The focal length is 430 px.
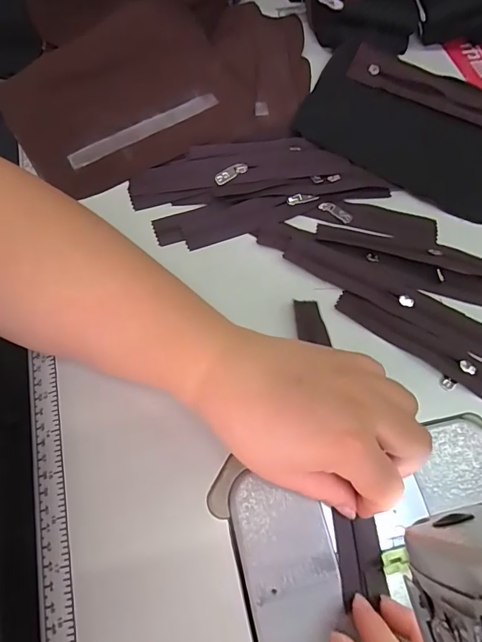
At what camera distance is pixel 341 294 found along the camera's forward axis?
33.4cm

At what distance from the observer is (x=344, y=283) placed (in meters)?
0.335

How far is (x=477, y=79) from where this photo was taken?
1.475ft

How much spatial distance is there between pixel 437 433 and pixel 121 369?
0.696ft

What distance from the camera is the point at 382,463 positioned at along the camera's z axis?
0.225 m

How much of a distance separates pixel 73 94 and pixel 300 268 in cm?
26.0

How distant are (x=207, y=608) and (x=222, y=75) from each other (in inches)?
16.42

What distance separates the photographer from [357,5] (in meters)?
0.398

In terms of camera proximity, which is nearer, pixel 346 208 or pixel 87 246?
pixel 87 246

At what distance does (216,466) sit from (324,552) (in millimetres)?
78

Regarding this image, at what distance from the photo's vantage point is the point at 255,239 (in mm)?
342

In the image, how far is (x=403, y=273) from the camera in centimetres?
34.1

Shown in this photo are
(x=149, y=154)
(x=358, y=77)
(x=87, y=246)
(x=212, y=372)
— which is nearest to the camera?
(x=212, y=372)

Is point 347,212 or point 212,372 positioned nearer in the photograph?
point 212,372

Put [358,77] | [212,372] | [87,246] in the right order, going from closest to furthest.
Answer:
[212,372] → [87,246] → [358,77]

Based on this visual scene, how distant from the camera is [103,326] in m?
0.235

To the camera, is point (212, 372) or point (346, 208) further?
point (346, 208)

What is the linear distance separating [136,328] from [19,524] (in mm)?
249

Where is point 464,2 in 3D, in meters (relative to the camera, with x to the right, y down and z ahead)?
(0.216, -0.311, 0.409)

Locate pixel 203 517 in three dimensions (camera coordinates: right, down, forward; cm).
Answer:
(-2.4, 11.7, 26.7)

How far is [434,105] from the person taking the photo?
41.7cm

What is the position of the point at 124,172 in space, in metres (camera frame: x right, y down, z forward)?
(-0.100, -0.127, 0.347)

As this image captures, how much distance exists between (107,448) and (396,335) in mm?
217
